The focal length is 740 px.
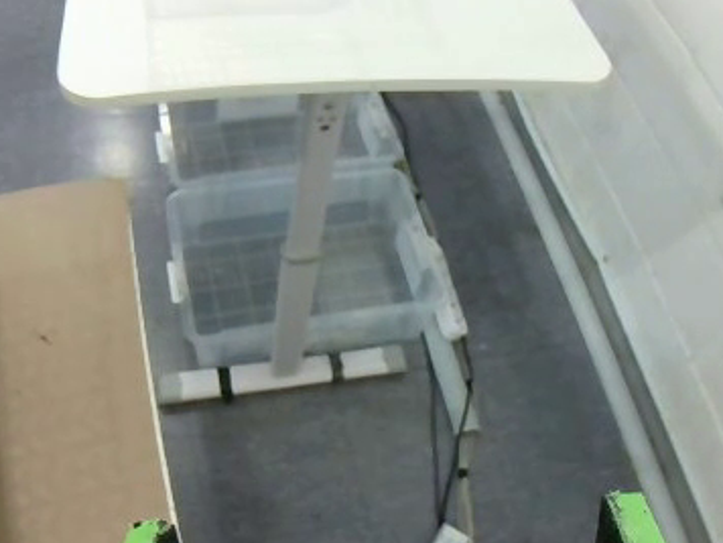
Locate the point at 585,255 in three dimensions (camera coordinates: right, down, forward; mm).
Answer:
(534, -43, 1708)

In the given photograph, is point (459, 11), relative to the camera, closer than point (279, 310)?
Yes

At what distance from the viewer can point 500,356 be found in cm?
157.1

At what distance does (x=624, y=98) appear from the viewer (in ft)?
4.949

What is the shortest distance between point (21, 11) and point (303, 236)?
153.1 centimetres

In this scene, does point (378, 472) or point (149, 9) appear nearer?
point (149, 9)

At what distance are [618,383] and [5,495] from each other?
4.524ft

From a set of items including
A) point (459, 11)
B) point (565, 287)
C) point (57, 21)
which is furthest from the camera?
point (57, 21)

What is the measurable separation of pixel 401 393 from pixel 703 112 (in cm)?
82.0

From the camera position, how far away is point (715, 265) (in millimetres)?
1277

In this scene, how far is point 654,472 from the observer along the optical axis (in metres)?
1.440

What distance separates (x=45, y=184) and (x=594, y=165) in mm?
1297

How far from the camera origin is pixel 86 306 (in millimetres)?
517

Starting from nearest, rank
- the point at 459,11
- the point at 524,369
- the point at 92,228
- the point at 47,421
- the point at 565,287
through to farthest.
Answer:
the point at 47,421
the point at 92,228
the point at 459,11
the point at 524,369
the point at 565,287

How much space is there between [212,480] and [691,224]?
3.437ft

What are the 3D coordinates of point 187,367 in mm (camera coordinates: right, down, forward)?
(-352, 188, 1456)

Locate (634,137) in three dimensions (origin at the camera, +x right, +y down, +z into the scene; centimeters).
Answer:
(57.8, -29.5, 149.0)

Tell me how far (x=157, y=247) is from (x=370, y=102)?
646 mm

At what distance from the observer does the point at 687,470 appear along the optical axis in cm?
139.8

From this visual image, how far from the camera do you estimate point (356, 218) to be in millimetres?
1731

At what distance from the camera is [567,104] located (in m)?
1.743

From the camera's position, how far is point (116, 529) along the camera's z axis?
431mm
